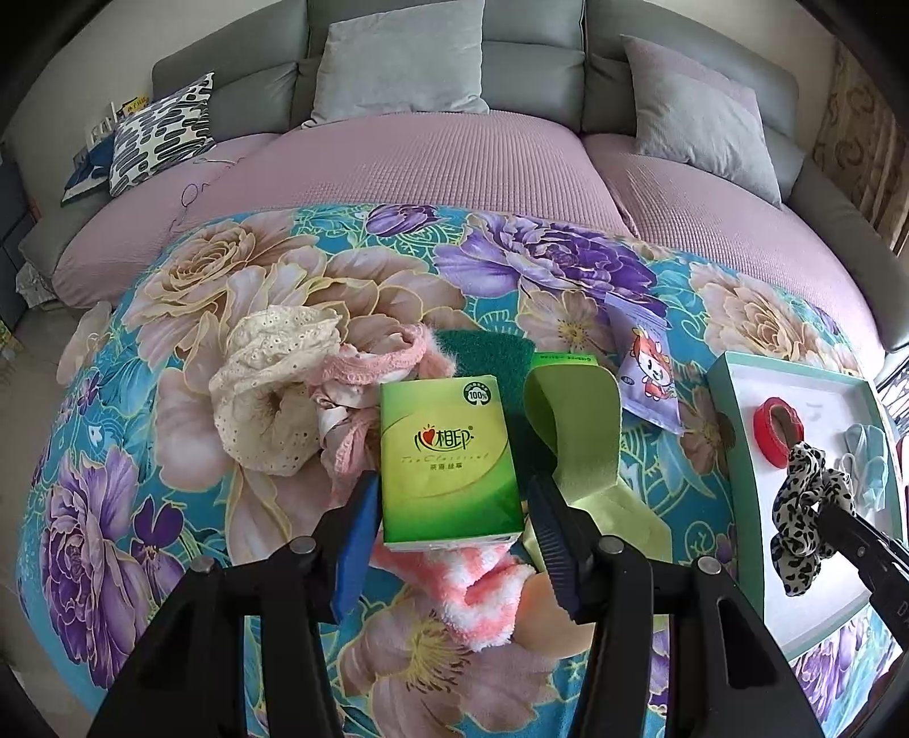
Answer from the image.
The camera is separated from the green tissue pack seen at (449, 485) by 113 millimeters.
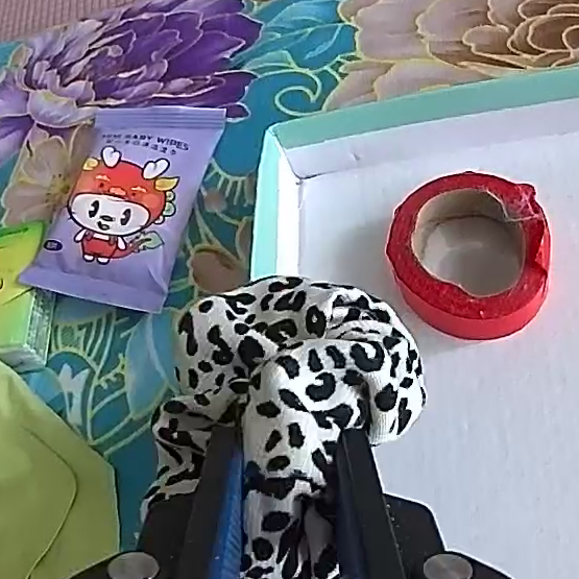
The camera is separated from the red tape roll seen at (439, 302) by 190 millimeters.
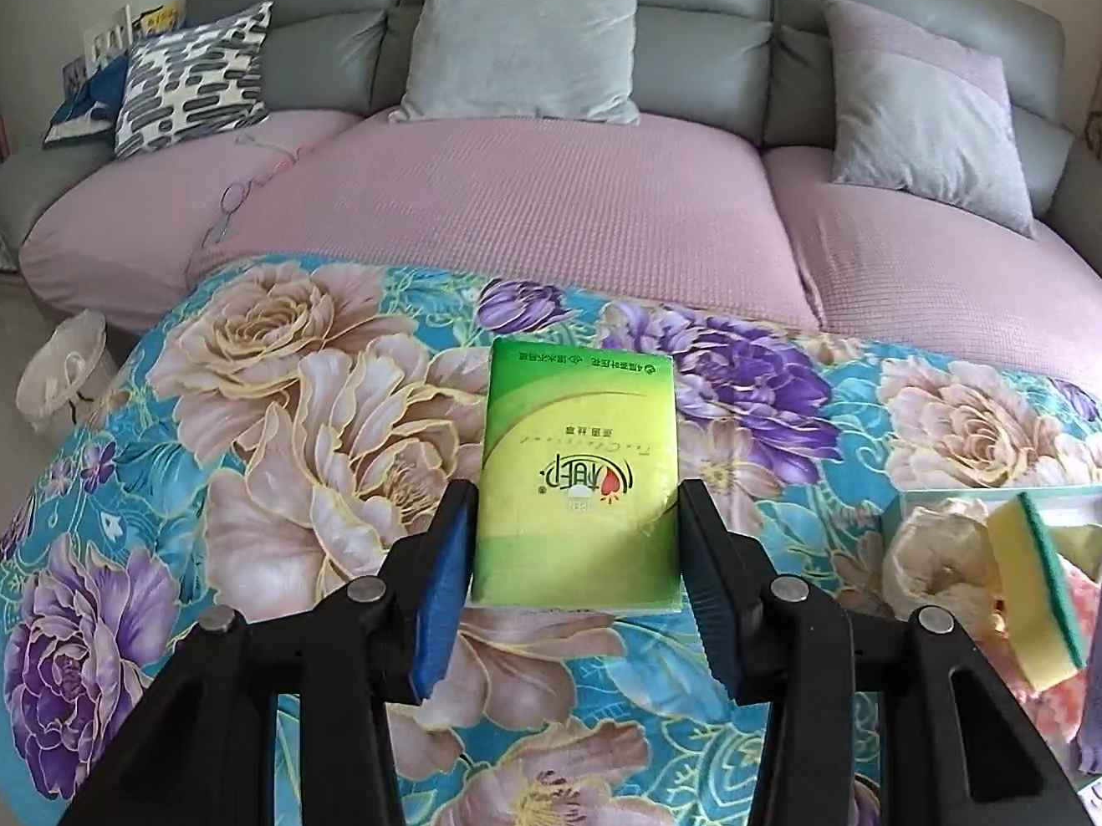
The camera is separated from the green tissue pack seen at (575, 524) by 106 millimeters.
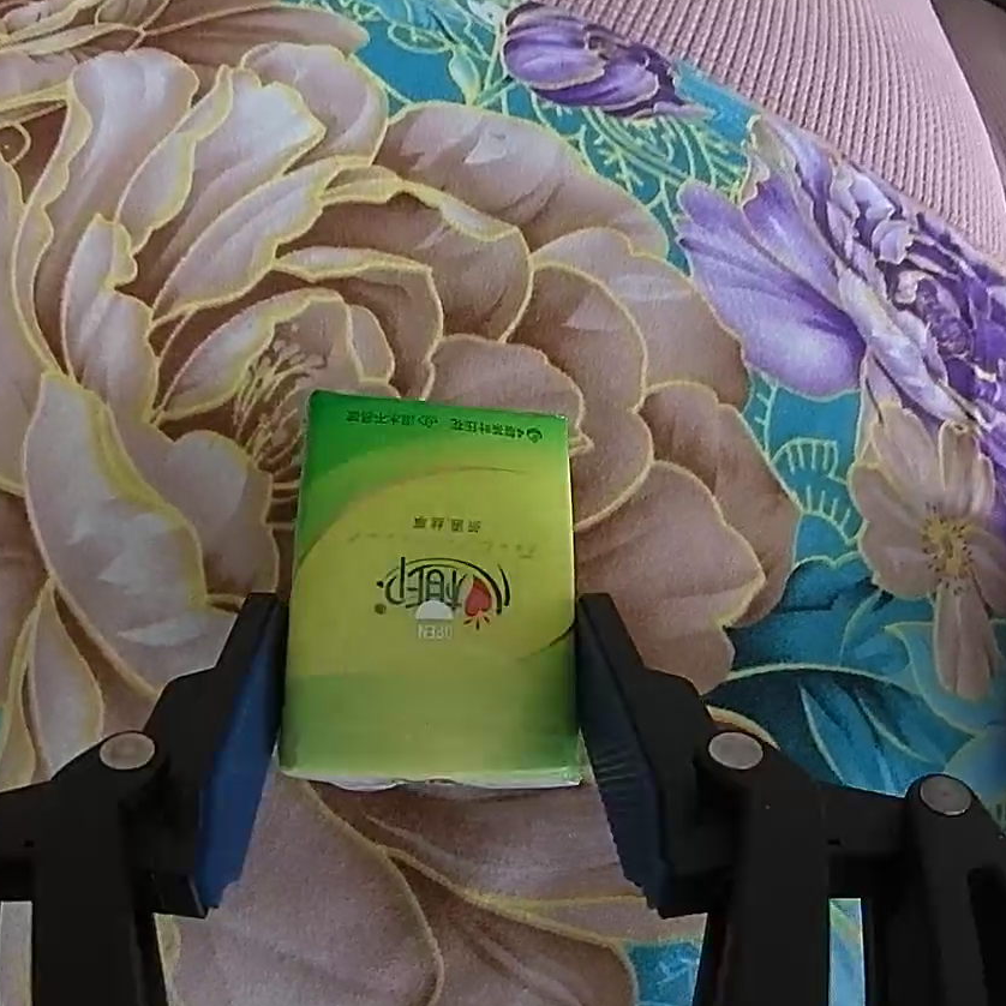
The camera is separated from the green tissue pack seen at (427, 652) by 105 millimeters.
